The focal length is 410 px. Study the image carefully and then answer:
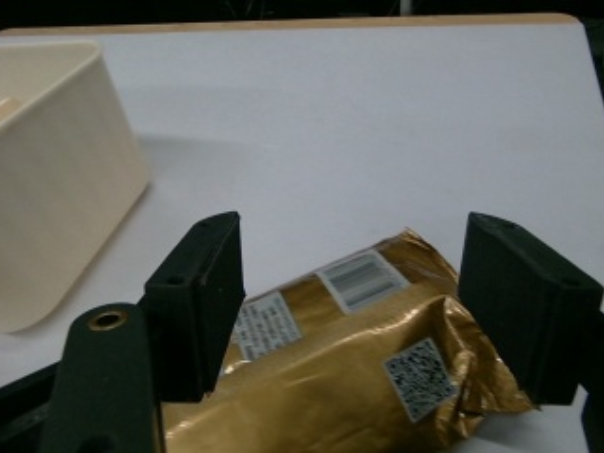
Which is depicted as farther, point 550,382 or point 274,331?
point 274,331

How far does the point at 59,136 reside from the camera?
0.656 feet

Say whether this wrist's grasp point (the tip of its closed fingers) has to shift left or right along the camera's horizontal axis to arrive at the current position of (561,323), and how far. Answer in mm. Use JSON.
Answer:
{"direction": "right", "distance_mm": 31}

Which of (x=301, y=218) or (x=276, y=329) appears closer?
(x=276, y=329)

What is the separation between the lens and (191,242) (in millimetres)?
87

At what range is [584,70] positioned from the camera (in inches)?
11.60

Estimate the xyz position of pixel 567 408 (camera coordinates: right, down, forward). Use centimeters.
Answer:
(9.9, 6.8, 14.9)

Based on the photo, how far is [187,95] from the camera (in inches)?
14.28

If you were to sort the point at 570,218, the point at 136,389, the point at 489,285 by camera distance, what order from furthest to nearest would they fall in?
the point at 570,218 > the point at 489,285 > the point at 136,389

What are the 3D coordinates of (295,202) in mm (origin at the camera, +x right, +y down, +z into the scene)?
(-4, -14, 247)

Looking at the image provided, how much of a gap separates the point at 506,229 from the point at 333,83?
276 mm

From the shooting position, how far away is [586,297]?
0.217ft

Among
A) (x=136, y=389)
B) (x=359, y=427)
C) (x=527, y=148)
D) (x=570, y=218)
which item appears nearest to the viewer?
(x=136, y=389)

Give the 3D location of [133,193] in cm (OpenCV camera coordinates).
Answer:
(-10.6, -2.1, 26.1)

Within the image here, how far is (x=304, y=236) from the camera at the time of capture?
22.7 centimetres

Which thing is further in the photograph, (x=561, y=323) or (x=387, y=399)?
(x=387, y=399)

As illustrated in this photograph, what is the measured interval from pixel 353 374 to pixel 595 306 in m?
0.089

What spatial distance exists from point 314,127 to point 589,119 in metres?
0.181

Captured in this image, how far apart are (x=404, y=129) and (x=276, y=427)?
0.691 ft

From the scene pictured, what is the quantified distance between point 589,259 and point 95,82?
26.1 centimetres

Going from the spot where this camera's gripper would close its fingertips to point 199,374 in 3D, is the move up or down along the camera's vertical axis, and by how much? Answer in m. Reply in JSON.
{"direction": "down", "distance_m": 0.020}

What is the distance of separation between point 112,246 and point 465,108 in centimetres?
25.0

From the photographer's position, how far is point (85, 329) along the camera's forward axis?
6.6 cm

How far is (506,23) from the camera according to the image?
36.5 cm

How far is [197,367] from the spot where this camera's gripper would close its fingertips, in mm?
53

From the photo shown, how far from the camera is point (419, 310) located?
150 millimetres

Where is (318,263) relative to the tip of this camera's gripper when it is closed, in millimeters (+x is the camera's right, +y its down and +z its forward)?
(-4, 13, 102)
